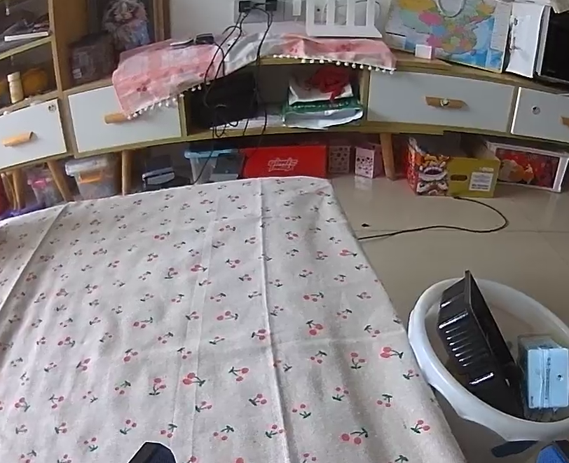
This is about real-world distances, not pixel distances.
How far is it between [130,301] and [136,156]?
1.057 meters

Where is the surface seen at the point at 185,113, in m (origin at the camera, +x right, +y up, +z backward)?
(-0.301, 0.357, -1.245)

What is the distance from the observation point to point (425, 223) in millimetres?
1145

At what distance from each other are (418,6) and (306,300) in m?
1.310

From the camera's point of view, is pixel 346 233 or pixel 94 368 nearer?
pixel 94 368

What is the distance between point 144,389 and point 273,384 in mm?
101

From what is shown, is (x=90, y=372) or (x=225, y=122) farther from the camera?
(x=225, y=122)

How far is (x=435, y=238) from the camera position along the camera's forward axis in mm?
1073

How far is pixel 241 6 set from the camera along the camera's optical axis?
4.276 ft

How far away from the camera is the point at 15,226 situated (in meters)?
0.568

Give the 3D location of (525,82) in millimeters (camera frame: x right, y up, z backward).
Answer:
(727, 515, -1171)

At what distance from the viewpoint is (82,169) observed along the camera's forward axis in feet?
4.394

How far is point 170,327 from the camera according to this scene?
360 mm

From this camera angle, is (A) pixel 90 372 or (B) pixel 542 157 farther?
(B) pixel 542 157

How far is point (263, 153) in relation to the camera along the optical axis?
1.357m

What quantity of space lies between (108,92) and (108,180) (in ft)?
1.043

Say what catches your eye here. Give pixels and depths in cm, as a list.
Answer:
- white bin (503, 381): 27.6 cm

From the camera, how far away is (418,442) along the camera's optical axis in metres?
0.247
